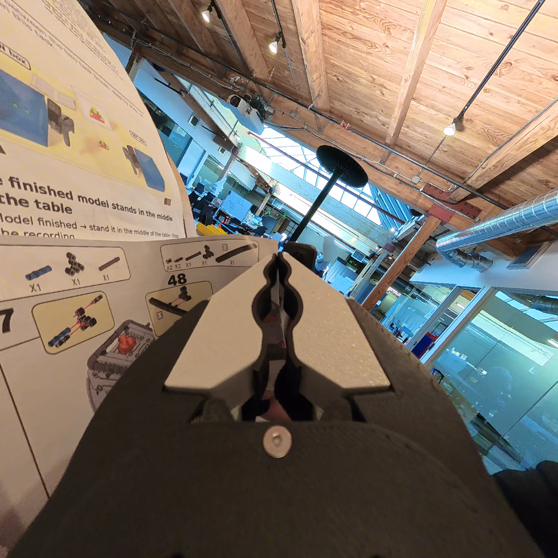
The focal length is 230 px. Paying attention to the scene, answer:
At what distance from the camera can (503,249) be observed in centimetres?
348.6

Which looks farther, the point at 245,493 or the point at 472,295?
the point at 472,295

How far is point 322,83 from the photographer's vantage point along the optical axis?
10.891 ft

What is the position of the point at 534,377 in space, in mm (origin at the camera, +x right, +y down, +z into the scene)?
(2379, 918, 2178)

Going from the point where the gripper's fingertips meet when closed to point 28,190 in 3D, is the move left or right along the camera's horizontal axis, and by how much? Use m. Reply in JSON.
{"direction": "left", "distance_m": 0.098}

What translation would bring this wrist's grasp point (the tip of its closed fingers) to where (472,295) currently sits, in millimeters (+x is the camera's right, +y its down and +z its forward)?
(3651, 326, 4274)

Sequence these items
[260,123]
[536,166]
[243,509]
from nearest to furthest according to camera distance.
[243,509] < [536,166] < [260,123]

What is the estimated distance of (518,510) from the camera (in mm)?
226

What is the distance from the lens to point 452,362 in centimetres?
338.7

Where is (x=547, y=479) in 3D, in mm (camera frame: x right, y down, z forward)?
(275, 206, 240)

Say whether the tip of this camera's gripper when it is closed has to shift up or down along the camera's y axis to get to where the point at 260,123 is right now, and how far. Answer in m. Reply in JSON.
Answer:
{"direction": "up", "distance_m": 2.854}

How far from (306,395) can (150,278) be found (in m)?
0.121

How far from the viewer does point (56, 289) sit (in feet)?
0.302

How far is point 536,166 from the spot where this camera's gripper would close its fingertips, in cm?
392.0

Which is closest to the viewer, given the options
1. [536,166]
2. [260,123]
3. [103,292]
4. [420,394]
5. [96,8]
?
[420,394]

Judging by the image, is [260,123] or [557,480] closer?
[557,480]

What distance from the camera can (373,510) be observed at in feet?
0.133

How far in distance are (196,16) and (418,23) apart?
3451mm

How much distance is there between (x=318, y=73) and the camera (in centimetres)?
311.6

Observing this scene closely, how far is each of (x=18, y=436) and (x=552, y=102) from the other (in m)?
3.372

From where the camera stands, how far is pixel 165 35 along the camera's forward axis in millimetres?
4158

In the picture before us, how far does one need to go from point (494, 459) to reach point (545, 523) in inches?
158.44

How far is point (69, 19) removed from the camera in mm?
149

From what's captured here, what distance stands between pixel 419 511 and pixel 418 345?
18.549ft

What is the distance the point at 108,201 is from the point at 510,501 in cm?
43.1

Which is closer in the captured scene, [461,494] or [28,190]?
[461,494]

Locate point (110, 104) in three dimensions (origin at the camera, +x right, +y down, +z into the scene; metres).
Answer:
(-0.106, -0.110, 0.147)
